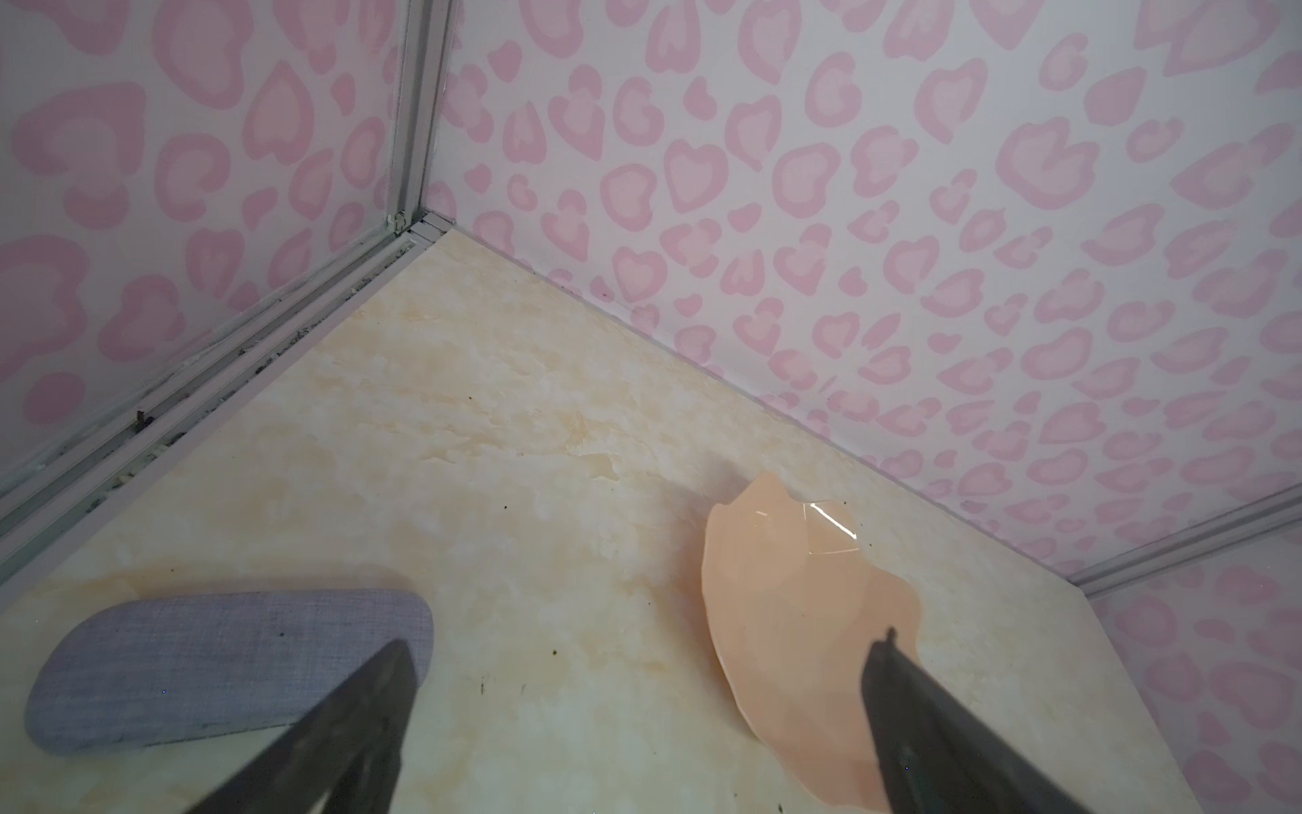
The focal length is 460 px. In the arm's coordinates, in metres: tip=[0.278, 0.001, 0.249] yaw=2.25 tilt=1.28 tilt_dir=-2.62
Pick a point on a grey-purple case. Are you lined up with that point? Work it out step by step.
Grey-purple case: pixel (226, 670)
Going straight down, the gripper lands at: (428, 809)
Offset right in the picture ≈ -0.110 m
Offset up in the picture ≈ 0.041 m
Picture right, in the arm's axes = (cos(yaw), sin(yaw)) = (cos(2.25), sin(2.25)) = (-0.628, 0.778)
Picture up, in the arm's axes = (-sin(yaw), cos(yaw)) = (-0.778, -0.628)
Move = offset right × picture right + offset up × picture up = -0.110 × (-0.628, 0.778) + 0.041 × (-0.778, -0.628) = (0.037, -0.111) m
Target = tip + move = (0.278, 0.001) + (0.037, -0.111) = (0.315, -0.110) m
Length of the move = √(0.037² + (-0.111)²) = 0.117 m
Lined up (within 0.02 m)? 0.117 ≥ 0.02, so no
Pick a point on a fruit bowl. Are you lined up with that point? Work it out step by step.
Fruit bowl: pixel (795, 619)
Going straight down, the gripper lands at: (428, 809)
Offset right in the picture ≈ 0.290 m
Offset up in the picture ≈ 0.136 m
Picture right, in the arm's axes = (cos(yaw), sin(yaw)) = (cos(2.25), sin(2.25)) = (-0.628, 0.778)
Picture up, in the arm's axes = (-sin(yaw), cos(yaw)) = (-0.778, -0.628)
Move = offset right × picture right + offset up × picture up = 0.290 × (-0.628, 0.778) + 0.136 × (-0.778, -0.628) = (-0.288, 0.140) m
Target = tip + move = (0.278, 0.001) + (-0.288, 0.140) = (-0.010, 0.141) m
Length of the move = √((-0.288)² + 0.140²) = 0.320 m
Lined up (within 0.02 m)? 0.320 ≥ 0.02, so no
